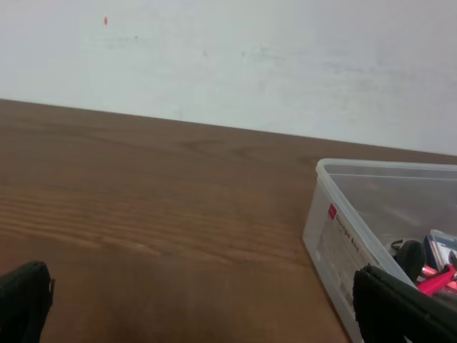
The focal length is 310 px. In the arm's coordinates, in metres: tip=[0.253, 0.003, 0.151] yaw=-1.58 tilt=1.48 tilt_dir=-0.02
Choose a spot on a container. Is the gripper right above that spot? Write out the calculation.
Container: at (384, 202)
Going straight down, the gripper lands: below the picture
Gap right in the picture ≈ 0.225 m
Gap up in the picture ≈ 0.229 m
Picture right, in the arm's axes = (cos(yaw), sin(yaw)) = (cos(-1.58), sin(-1.58)) = (-0.009, -1.000)
Picture up, in the arm's axes = (-sin(yaw), cos(yaw)) = (1.000, -0.009)
Move = gap right × picture right + gap up × picture up = 0.225 × (-0.009, -1.000) + 0.229 × (1.000, -0.009) = (0.227, -0.227) m
Goal = tip + move = (0.253, 0.003) + (0.227, -0.227) = (0.480, -0.224) m
Distance to move = √(0.227² + (-0.227)²) = 0.321 m
Lined up (within 0.02 m)? 0.321 ≥ 0.02, so no
